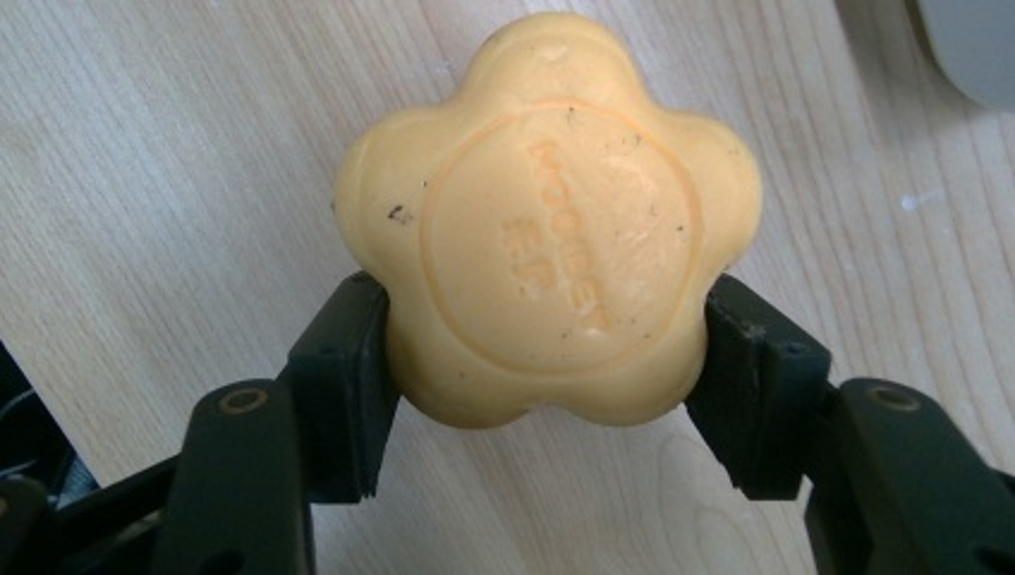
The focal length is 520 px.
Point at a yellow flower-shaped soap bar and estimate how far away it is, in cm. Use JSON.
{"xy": [546, 202], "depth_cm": 6.4}
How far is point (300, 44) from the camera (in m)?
0.11
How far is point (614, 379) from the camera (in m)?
0.07
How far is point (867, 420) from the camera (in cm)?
6.2
